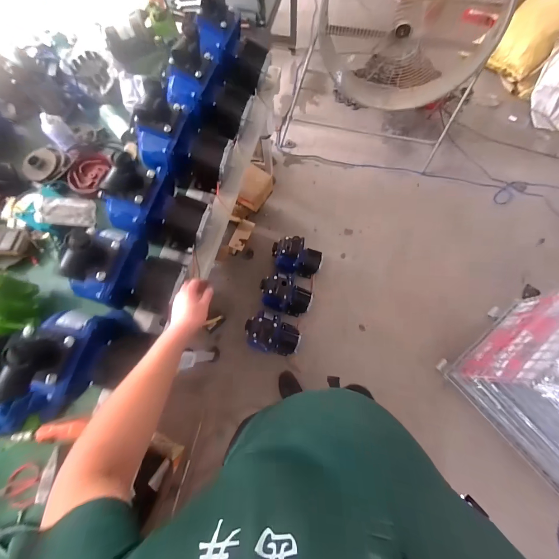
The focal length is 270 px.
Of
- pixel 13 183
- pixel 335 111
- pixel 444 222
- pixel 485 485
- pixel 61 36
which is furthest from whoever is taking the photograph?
pixel 335 111

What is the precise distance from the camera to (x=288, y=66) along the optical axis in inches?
75.42

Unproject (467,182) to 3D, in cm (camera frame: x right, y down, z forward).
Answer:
(124.7, -64.2, 173.0)

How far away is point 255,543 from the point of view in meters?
0.213

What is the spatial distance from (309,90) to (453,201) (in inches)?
49.55

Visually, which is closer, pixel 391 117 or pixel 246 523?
pixel 246 523

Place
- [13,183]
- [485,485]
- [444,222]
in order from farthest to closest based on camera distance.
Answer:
[444,222] → [485,485] → [13,183]

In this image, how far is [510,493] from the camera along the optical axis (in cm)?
123.2

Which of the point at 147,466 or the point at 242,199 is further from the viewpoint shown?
the point at 242,199

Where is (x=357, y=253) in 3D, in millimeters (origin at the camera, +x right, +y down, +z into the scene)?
(485, -161, 1639)

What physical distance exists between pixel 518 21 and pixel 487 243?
4.962 feet

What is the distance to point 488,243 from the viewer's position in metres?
1.642

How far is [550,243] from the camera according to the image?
5.070 ft

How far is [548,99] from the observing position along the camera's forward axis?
1766mm

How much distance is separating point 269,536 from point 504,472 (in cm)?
161.5

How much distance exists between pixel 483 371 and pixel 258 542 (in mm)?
1294

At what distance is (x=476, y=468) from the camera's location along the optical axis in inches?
50.83

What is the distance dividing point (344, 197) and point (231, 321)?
42.60 inches

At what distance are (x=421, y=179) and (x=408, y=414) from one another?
1443mm

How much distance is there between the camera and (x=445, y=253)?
1.653 metres

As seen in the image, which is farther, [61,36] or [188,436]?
[188,436]

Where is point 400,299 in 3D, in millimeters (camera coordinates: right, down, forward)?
(709, 115, 1560)

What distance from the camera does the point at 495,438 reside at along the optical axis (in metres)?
1.268
